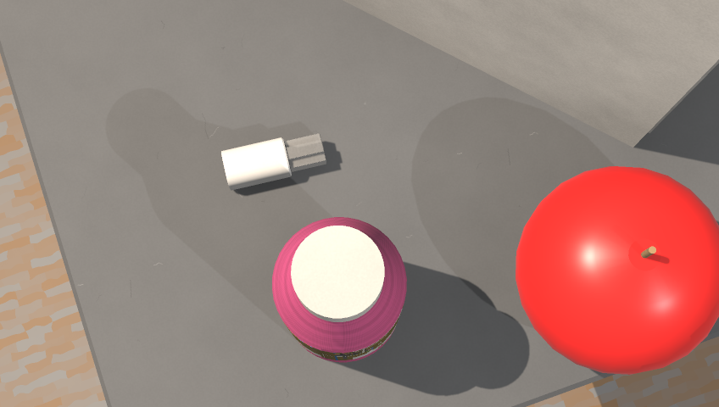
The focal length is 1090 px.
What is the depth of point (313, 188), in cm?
45.2
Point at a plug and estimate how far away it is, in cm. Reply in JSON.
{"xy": [271, 160], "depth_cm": 44.0}
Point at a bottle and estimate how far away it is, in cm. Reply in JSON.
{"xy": [340, 288], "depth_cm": 34.9}
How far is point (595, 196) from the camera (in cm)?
38.7
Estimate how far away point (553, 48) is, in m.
0.404
